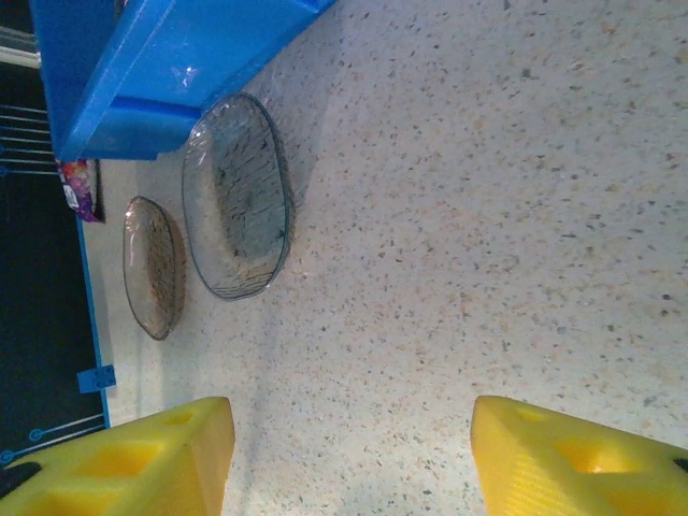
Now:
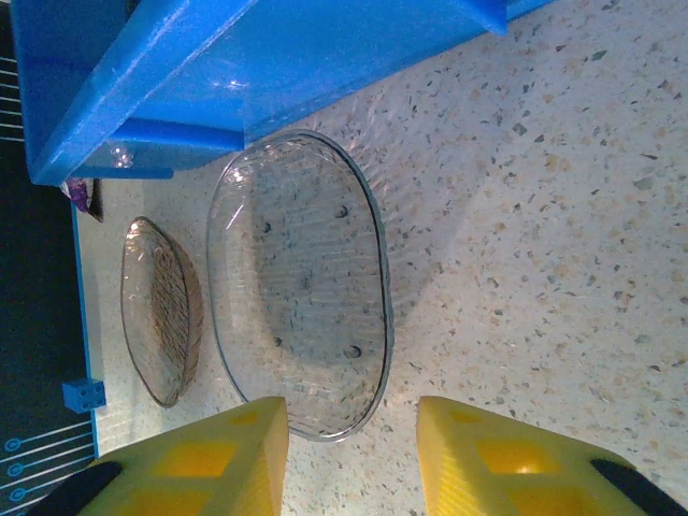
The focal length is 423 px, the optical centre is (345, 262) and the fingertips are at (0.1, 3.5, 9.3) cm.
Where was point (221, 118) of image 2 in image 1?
[185, 96]
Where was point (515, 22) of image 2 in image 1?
[331, 7]
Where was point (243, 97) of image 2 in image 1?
[195, 76]
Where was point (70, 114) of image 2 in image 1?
[86, 89]
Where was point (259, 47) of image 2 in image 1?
[197, 28]
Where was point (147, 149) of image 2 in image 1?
[136, 126]
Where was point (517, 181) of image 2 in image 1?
[344, 92]
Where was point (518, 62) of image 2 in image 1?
[336, 28]
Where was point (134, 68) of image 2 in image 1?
[123, 44]
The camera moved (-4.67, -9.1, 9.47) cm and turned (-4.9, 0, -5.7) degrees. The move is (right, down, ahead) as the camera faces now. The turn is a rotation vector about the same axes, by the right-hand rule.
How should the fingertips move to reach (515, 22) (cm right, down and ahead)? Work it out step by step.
Same point in image 1: (331, 7)
Lens distortion: small
Without the rotation = (331, 7) rotated by (4.9, 0, 5.7) degrees = (359, -45)
Parallax in x = 359 - 515 = -156 px
Pixels from centre = 359 - 345 = 14 px
Depth = (focal length * move right - pixels from centre * move ahead) / parallax = (423 * (-4.67) - 14 * 9.47) / (-156) = (-1975.41 - 132.58) / (-156) = -2107.99 / (-156) = 13.5 cm
Right of the camera ≈ 5.5 cm
Down from the camera ≈ -7.8 cm
Offset = (right, down, depth) - fingertips = (5.5, -7.8, 13.5) - (0.1, 3.5, 9.3) = (5.4, -11.3, 4.2) cm
Would the fingertips close on that exact spot? no
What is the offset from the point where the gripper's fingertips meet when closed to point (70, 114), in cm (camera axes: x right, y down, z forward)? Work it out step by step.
Same point in image 1: (86, 89)
Lens distortion: small
Without the rotation = (86, 89) rotated by (4.9, 0, 5.7) degrees = (96, 19)
Parallax in y = 19 - 114 = -95 px
Pixels from centre = 19 - 262 = -243 px
Depth = (focal length * move down - pixels from centre * move ahead) / parallax = (423 * (-9.1) - (-243) * 9.47) / (-95) = (-3849.3 - (-2301.21)) / (-95) = -1548.09 / (-95) = 16.3 cm
Right of the camera ≈ -10.8 cm
Down from the camera ≈ -5.8 cm
Offset = (right, down, depth) - fingertips = (-10.8, -5.8, 16.3) - (0.1, 3.5, 9.3) = (-10.9, -9.3, 7.0) cm
Would the fingertips close on that exact spot? no
